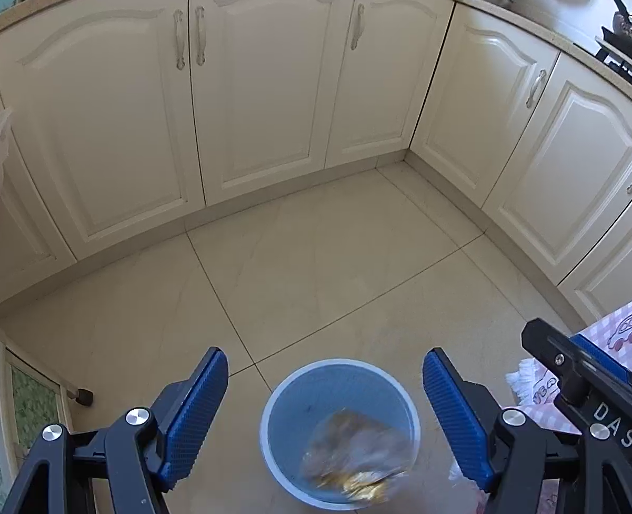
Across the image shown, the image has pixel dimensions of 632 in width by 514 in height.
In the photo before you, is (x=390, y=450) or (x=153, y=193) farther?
(x=153, y=193)

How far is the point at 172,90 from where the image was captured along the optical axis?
61.5 centimetres

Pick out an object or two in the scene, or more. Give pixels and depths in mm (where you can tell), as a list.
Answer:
- blue round trash bin [283, 411]
- crumpled gold snack bag [357, 463]: 528 mm

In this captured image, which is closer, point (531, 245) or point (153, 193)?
point (153, 193)

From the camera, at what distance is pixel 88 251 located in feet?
2.520

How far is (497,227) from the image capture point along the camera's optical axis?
3.507 ft

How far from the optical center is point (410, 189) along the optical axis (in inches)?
48.39

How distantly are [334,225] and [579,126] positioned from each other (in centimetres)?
84.8

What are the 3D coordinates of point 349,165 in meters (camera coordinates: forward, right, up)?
(1.181, 0.124, 0.344)

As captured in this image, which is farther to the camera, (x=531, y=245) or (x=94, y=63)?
(x=531, y=245)

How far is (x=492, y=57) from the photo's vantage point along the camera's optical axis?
0.792 meters

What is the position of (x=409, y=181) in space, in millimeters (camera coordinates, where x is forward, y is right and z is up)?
(1260, 378, 306)

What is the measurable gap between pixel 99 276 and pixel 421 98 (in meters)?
1.271

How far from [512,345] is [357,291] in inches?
20.45

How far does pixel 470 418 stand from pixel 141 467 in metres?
0.078

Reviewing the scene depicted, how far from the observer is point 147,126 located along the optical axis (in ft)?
2.105

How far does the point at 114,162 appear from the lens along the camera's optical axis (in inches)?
25.72

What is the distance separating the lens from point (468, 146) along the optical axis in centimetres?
104.5
